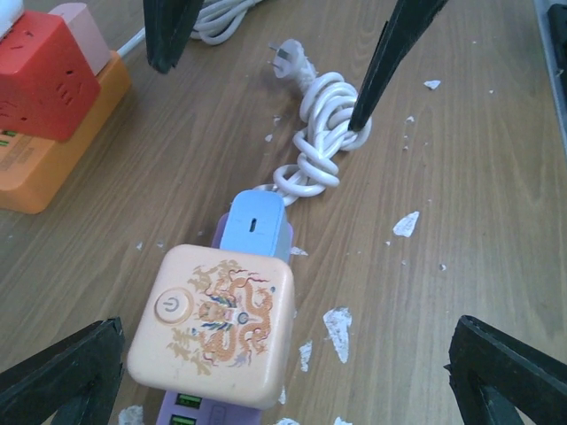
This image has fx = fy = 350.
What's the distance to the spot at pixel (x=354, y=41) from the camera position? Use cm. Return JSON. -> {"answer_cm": 38.2}
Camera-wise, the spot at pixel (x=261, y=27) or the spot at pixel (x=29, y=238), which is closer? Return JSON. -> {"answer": "spot at pixel (x=29, y=238)"}
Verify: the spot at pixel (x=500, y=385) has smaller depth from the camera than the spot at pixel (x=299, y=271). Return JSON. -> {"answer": true}
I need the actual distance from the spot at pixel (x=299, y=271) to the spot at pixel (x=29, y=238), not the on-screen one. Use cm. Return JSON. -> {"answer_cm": 19.3}
